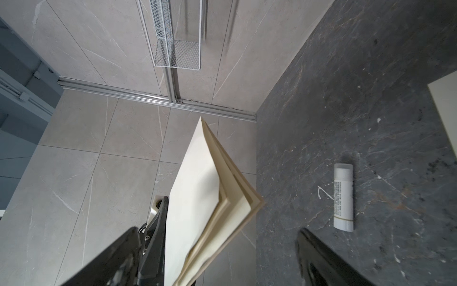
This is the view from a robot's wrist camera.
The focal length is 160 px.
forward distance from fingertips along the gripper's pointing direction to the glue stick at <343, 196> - 5.0 in
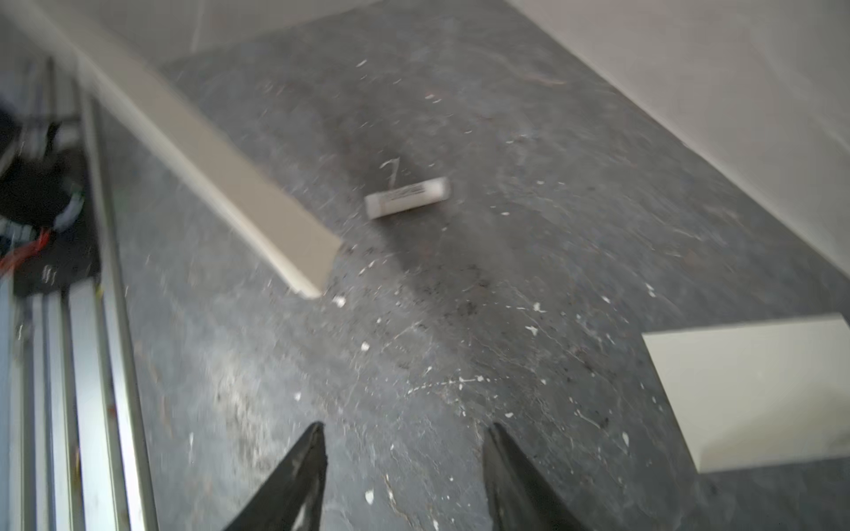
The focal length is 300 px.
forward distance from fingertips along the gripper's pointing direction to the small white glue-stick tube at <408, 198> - 10.7 in
